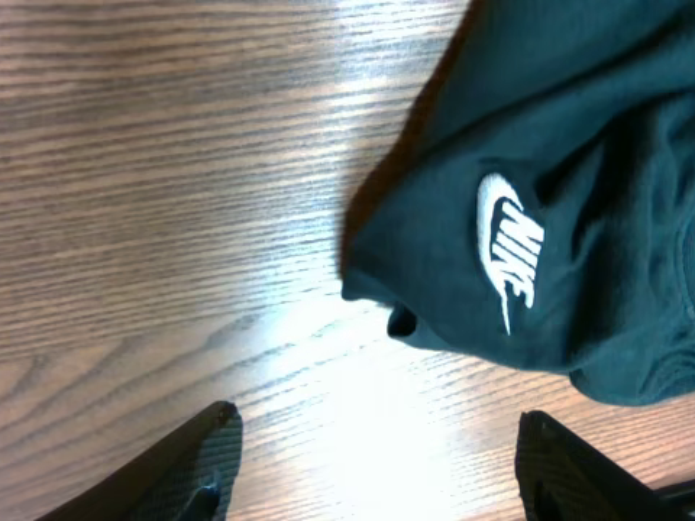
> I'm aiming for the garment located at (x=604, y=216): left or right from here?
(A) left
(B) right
B
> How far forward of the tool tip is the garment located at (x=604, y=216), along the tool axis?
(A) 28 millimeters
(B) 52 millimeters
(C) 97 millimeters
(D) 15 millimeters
C
